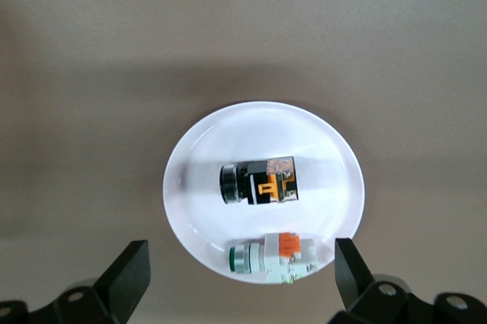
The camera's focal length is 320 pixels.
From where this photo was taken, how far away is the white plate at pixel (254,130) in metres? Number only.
0.285

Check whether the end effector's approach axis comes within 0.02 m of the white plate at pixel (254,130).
No.

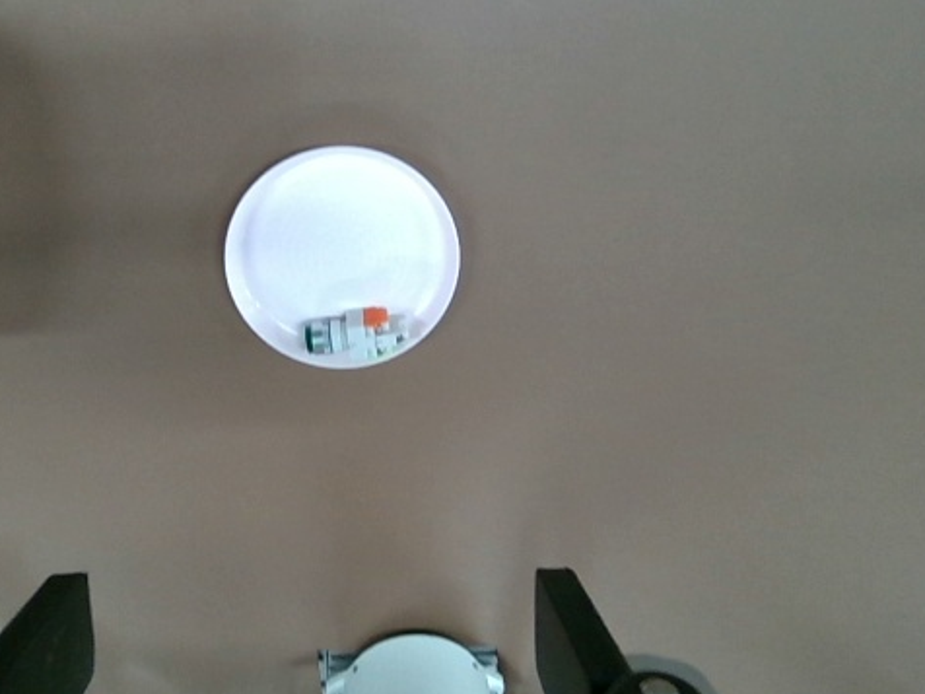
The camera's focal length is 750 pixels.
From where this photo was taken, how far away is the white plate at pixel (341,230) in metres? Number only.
0.593

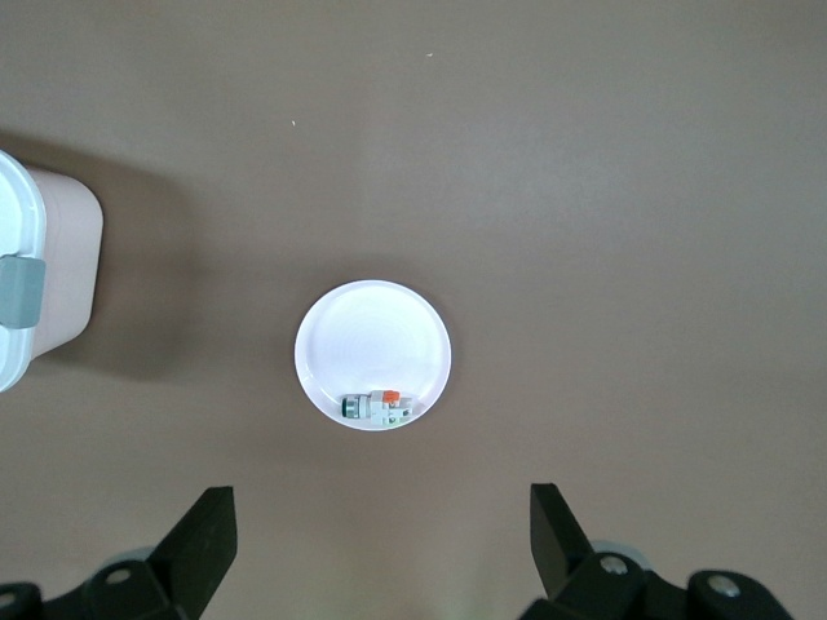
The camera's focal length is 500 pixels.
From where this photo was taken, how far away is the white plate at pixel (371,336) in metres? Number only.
0.597

